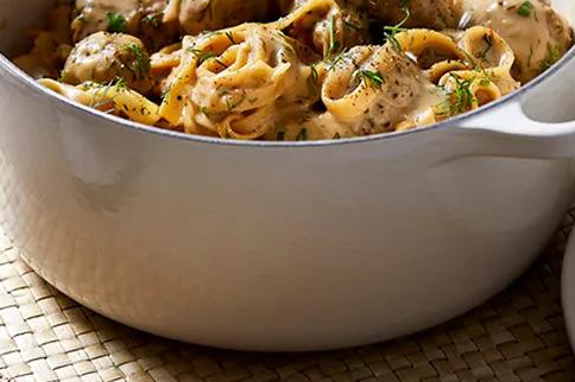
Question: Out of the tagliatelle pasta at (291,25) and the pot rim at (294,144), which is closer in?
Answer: the pot rim

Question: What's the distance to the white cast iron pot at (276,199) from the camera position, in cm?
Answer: 85.8 centimeters

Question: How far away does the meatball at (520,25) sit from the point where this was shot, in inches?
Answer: 38.7 inches

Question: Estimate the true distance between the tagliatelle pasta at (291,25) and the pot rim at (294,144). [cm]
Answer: 14.2 centimeters

